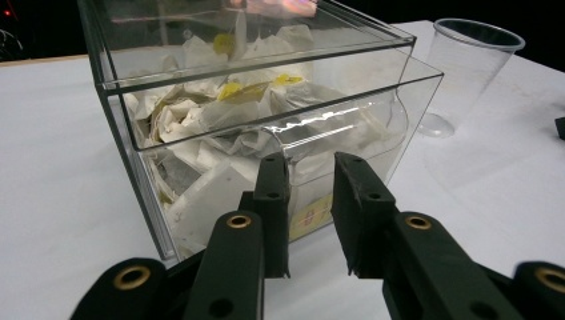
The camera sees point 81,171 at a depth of 216 mm.
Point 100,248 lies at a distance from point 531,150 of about 380 mm.
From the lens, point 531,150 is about 286 mm away.
